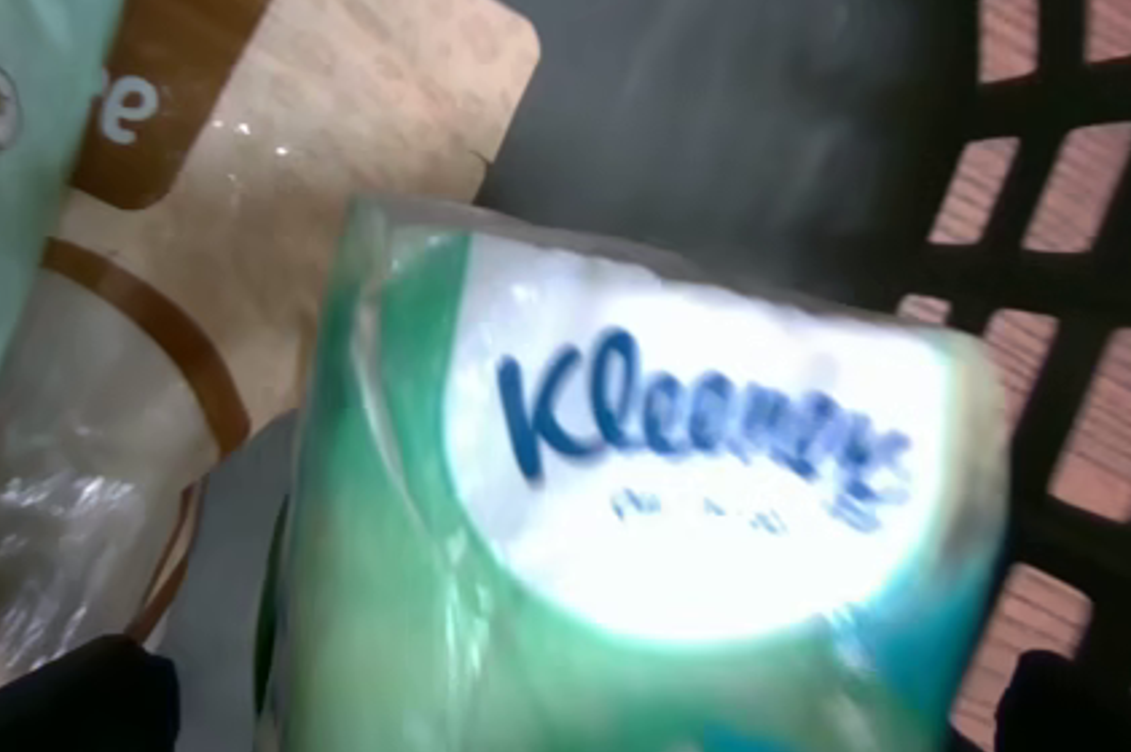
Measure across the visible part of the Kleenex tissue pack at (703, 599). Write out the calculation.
True span ≈ 5.0 cm
Edges: (289, 519), (967, 651)
Span in pixels = √((967 - 289)² + (651 - 519)²) = 691 px
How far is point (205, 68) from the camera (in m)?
0.128
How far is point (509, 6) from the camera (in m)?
0.158
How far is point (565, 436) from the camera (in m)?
0.057
